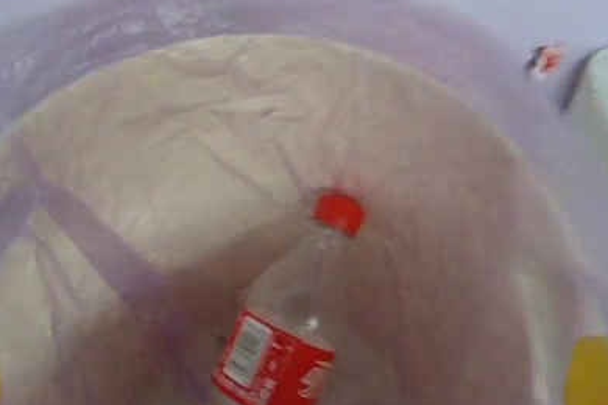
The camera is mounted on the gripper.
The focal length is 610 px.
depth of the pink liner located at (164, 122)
33.3 centimetres

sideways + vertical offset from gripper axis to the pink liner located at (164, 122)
left by 6.4 centimetres, then down by 8.3 centimetres

